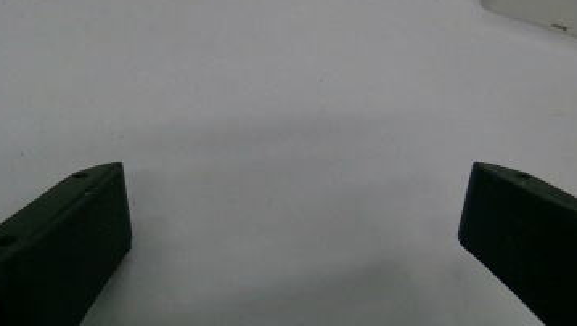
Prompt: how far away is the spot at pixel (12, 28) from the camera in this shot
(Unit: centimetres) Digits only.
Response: 12.8

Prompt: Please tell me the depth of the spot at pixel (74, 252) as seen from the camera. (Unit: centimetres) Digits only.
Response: 6.6

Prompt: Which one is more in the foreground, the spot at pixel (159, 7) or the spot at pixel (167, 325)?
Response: spot at pixel (167, 325)

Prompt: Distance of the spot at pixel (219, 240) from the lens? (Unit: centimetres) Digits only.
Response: 10.6

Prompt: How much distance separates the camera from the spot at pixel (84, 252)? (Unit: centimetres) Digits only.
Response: 6.9

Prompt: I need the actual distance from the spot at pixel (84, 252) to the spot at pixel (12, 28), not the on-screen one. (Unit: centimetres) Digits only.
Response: 11.1

